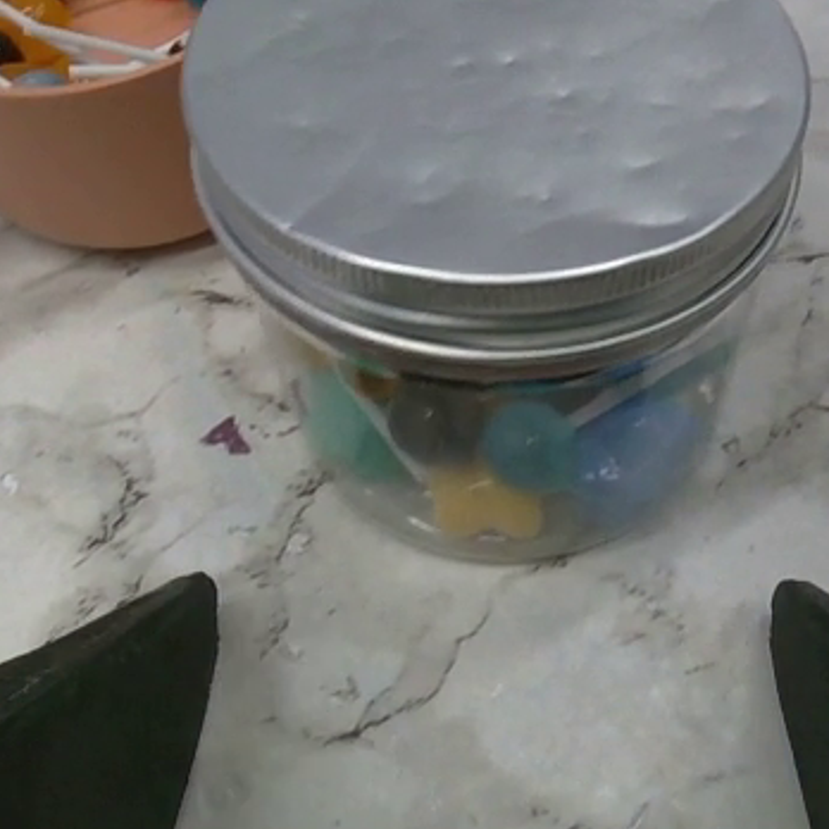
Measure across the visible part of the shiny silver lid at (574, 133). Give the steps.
Real size ≈ 7.5 cm
Edge pixels: (191, 133), (801, 133)
Apparent size = 801 - 191 = 610 px
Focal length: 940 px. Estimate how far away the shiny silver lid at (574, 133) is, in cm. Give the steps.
Distance from the camera = focal length * real size / apparent size = 940 * 7.5 / 610 = 11.6 cm
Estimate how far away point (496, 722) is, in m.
0.15
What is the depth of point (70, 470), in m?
0.17
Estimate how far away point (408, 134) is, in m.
0.12
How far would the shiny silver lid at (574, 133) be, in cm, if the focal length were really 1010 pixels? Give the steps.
Distance from the camera = focal length * real size / apparent size = 1010 * 7.5 / 610 = 12.4 cm
